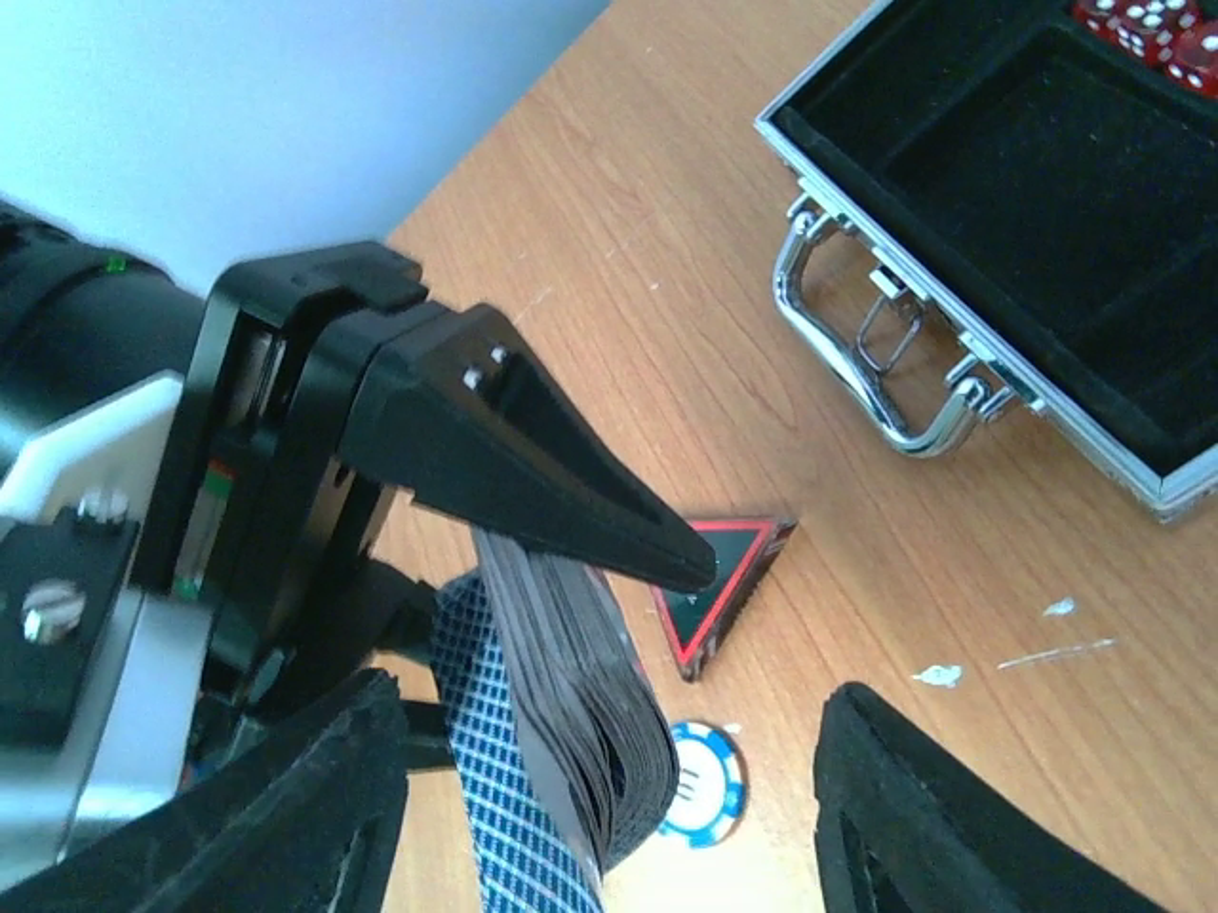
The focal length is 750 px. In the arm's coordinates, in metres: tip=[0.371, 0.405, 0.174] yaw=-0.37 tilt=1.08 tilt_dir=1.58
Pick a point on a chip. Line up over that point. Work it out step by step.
Chip: at (697, 782)
Where the gripper would land: (940, 774)
Gap right in the picture: about -0.079 m
Gap up in the picture: about 0.001 m
Picture right, in the arm's axes = (cos(yaw), sin(yaw)) = (cos(-0.37), sin(-0.37)) = (0.932, -0.362)
Picture up, in the arm's axes = (-sin(yaw), cos(yaw)) = (0.362, 0.932)
Move = gap right * picture right + gap up * picture up = -0.079 * (0.932, -0.362) + 0.001 * (0.362, 0.932) = (-0.073, 0.030) m
Goal = tip + move = (0.371, 0.405) + (-0.073, 0.030) = (0.298, 0.435) m
Distance to move = sqrt((-0.073)^2 + 0.030^2) = 0.079 m
Lined up to begin with (within 0.02 m)? 0.079 >= 0.02, so no
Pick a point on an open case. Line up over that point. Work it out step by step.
Open case: at (1009, 229)
Where the gripper would land: (940, 774)
Gap right in the picture: about 0.056 m
Gap up in the picture: about 0.165 m
Picture right, in the arm's axes = (cos(yaw), sin(yaw)) = (cos(-0.37), sin(-0.37)) = (0.932, -0.362)
Picture up, in the arm's axes = (-sin(yaw), cos(yaw)) = (0.362, 0.932)
Move = gap right * picture right + gap up * picture up = 0.056 * (0.932, -0.362) + 0.165 * (0.362, 0.932) = (0.112, 0.134) m
Goal = tip + move = (0.371, 0.405) + (0.112, 0.134) = (0.483, 0.539) m
Distance to move = sqrt(0.112^2 + 0.134^2) = 0.175 m
Lined up to begin with (within 0.02 m)? 0.175 >= 0.02, so no
